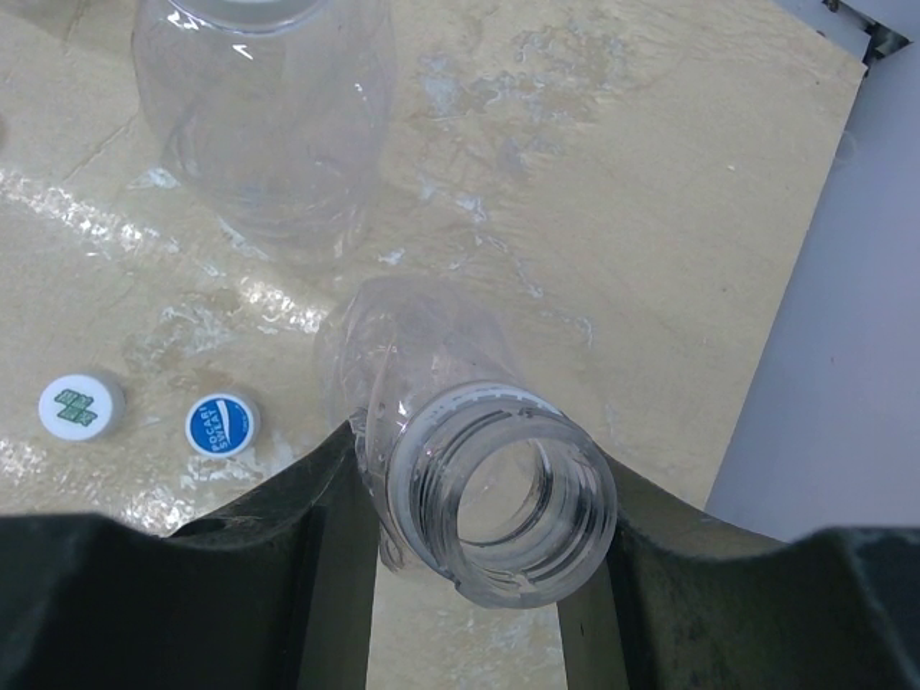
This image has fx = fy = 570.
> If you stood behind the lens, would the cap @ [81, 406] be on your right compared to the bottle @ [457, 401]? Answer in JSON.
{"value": "no"}
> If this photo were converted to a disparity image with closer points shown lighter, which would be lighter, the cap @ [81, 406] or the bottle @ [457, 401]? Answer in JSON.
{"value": "the bottle"}
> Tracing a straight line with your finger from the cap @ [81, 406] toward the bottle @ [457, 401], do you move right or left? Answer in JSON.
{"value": "right"}
